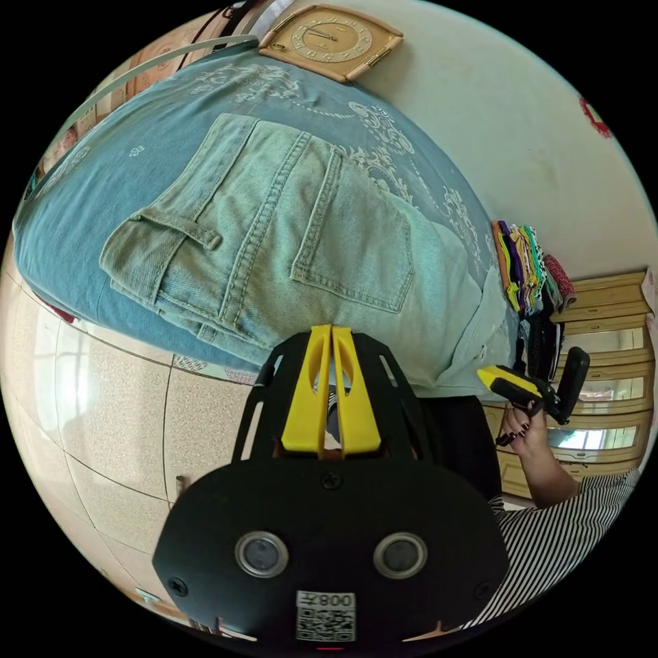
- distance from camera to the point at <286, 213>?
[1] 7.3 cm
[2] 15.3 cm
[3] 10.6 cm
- 2
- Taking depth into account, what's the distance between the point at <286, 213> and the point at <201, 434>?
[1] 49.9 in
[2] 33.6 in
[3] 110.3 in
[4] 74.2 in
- 2
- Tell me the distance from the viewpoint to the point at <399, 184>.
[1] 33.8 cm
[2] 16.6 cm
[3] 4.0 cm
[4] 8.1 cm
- 1
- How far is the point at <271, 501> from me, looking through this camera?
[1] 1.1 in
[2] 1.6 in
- 2
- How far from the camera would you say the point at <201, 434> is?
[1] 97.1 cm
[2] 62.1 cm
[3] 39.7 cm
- 2
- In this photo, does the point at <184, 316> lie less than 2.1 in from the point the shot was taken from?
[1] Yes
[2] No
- 2
